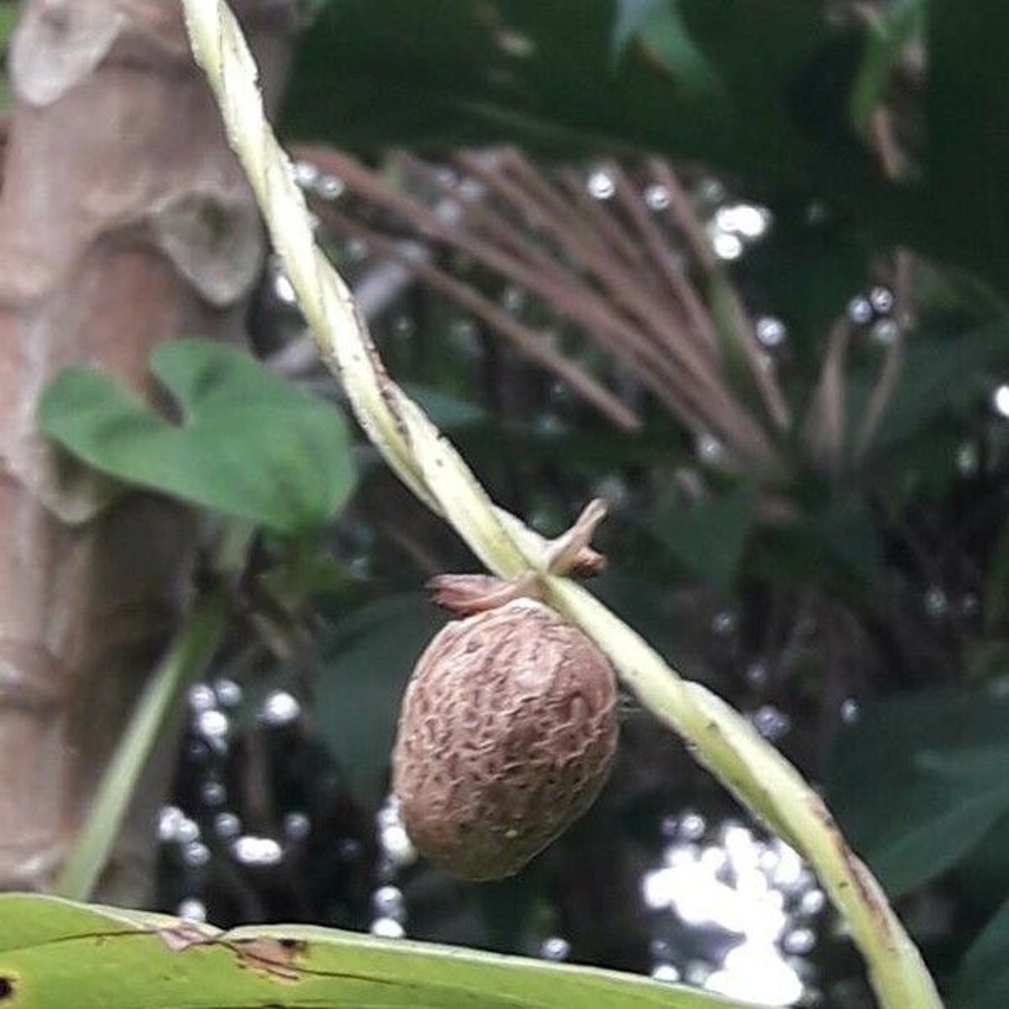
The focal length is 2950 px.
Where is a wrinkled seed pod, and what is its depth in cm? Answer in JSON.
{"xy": [503, 737], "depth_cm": 33.2}
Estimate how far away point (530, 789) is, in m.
0.330
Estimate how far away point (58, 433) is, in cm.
49.3
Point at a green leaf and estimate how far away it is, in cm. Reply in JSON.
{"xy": [211, 438], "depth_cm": 50.5}
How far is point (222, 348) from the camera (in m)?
0.518
